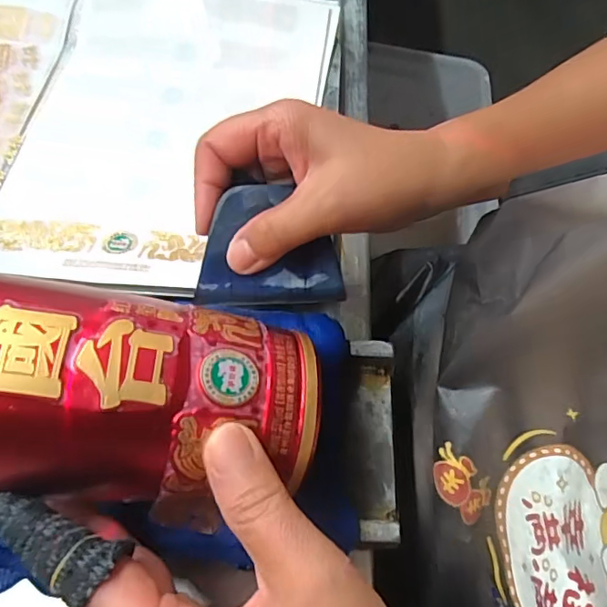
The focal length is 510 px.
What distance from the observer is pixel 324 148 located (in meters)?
0.234

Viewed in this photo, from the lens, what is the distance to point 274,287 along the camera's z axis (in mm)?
261

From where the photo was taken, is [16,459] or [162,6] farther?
[162,6]

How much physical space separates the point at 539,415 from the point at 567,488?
0.030 metres

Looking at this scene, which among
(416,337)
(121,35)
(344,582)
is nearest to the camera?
(344,582)

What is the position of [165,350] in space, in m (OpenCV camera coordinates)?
(-0.051, 0.017, 0.186)

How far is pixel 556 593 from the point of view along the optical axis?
0.199 m

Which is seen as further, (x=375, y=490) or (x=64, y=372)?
(x=375, y=490)

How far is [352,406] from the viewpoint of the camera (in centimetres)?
28.5

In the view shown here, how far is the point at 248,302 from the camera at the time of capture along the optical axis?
0.855ft

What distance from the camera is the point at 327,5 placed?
44.5 centimetres

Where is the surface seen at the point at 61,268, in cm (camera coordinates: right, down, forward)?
(-14.9, -2.2, 31.2)

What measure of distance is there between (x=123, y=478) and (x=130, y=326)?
0.056 metres

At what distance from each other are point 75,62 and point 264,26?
0.162 m

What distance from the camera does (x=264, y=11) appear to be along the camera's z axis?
438mm

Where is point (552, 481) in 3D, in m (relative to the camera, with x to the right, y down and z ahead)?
(0.104, 0.075, 0.213)

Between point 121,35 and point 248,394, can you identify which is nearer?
point 248,394

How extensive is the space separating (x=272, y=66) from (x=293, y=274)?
0.245 metres

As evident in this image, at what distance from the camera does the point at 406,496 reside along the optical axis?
11.91 inches

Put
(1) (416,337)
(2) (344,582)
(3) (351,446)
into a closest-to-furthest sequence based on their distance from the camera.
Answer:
(2) (344,582), (3) (351,446), (1) (416,337)

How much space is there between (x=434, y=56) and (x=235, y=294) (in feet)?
3.516

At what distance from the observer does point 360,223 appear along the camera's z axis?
0.237 metres

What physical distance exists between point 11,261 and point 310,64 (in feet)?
0.907
